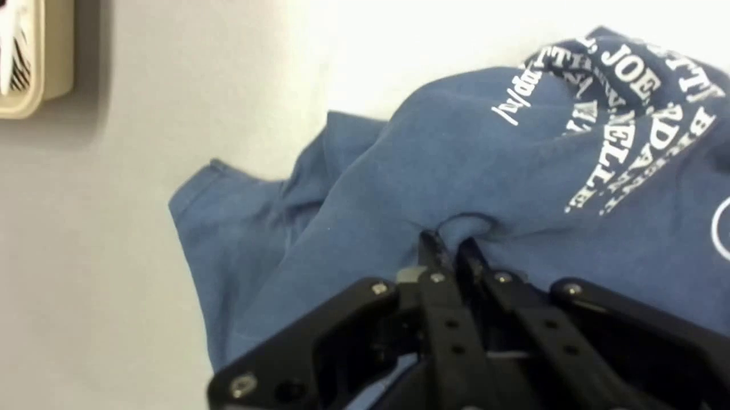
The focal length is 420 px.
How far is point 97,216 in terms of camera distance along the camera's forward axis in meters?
0.35

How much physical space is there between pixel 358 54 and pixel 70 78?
242 millimetres

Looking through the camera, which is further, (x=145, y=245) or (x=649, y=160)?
(x=145, y=245)

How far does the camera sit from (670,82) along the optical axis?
163mm

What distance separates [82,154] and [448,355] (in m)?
0.38

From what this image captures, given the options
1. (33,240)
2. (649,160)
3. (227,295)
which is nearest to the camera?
(649,160)

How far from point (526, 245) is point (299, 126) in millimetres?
182

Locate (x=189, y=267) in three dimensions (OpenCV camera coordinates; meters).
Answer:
(-0.131, 0.046, 0.311)

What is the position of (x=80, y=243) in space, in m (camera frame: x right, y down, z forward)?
(-0.246, 0.032, 0.362)

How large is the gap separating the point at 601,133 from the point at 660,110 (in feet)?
0.08

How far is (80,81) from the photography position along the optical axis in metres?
0.35

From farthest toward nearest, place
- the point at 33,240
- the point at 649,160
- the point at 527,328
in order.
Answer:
the point at 33,240, the point at 649,160, the point at 527,328

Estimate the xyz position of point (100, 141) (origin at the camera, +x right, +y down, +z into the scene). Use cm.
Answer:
(-21.9, -5.4, 34.6)

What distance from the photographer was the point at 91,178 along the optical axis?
35.2cm

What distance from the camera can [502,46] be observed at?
0.839 feet

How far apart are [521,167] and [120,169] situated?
31.9 centimetres

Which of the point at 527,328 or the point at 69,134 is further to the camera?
the point at 69,134

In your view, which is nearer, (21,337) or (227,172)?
(227,172)

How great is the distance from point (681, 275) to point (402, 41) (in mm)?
200

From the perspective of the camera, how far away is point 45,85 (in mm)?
305

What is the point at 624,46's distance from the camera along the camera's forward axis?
0.557 feet

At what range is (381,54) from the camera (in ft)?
0.91

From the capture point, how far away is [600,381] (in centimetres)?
7.7
